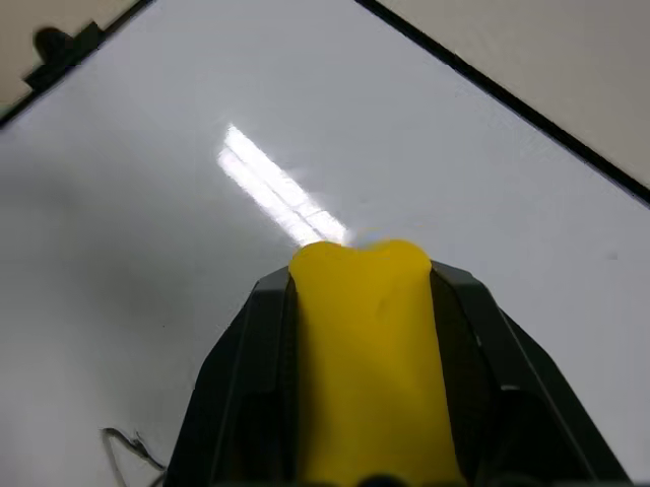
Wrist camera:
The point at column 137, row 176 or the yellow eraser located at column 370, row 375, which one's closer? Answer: the yellow eraser located at column 370, row 375
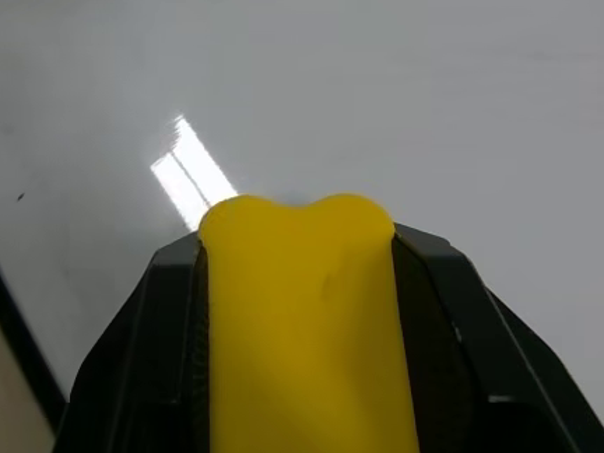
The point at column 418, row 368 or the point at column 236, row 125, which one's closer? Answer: the point at column 418, row 368
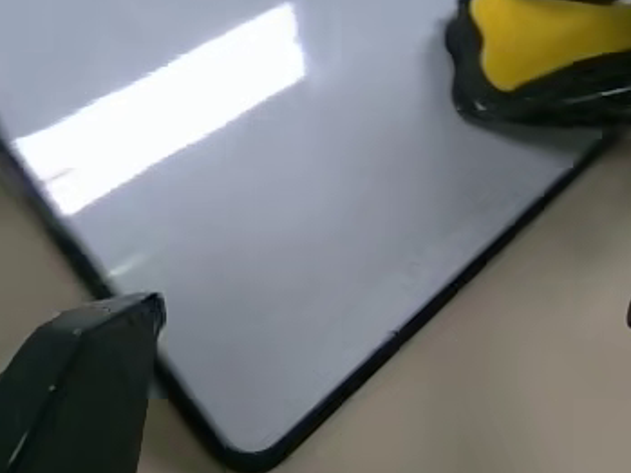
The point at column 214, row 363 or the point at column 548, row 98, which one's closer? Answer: the point at column 214, row 363
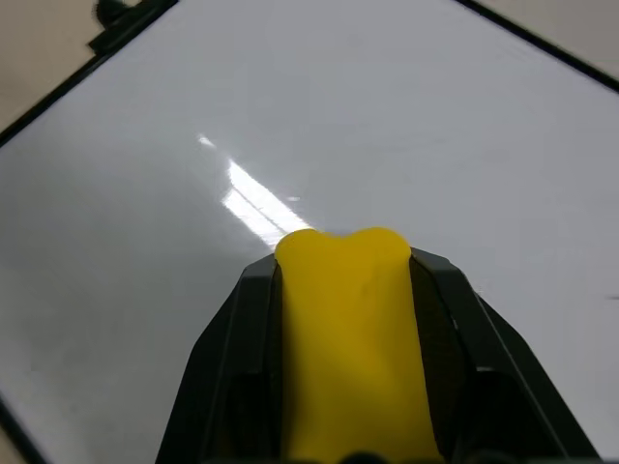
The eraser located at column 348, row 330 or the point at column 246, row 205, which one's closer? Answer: the eraser located at column 348, row 330
